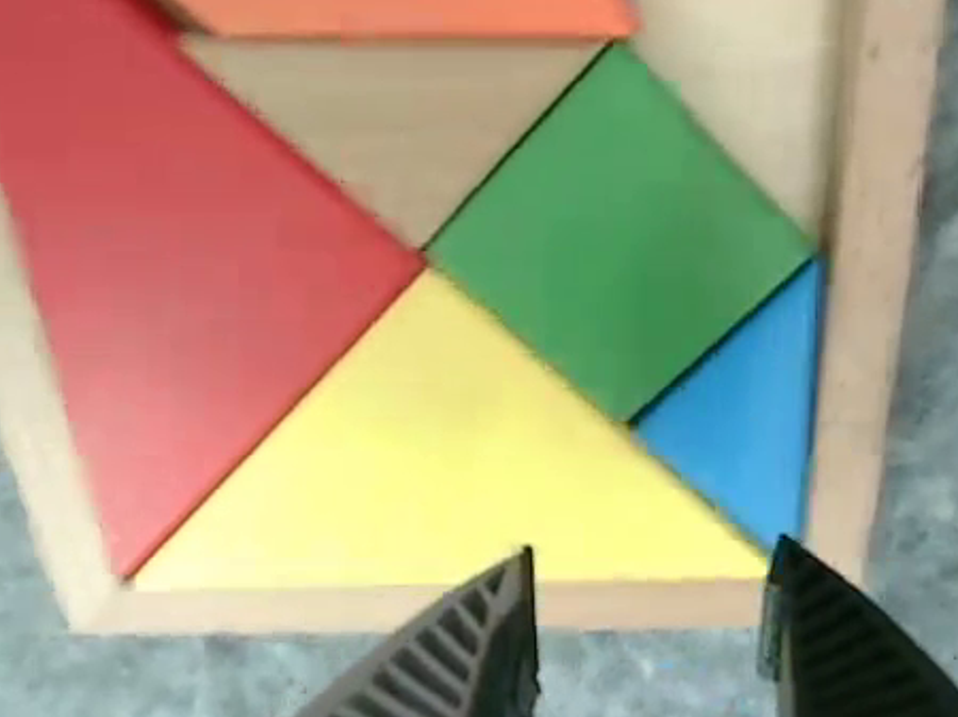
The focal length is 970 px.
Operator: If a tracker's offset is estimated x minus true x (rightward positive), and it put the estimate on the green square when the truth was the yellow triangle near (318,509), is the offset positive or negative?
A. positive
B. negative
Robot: A
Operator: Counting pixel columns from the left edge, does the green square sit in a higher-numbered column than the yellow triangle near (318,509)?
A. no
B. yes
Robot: B
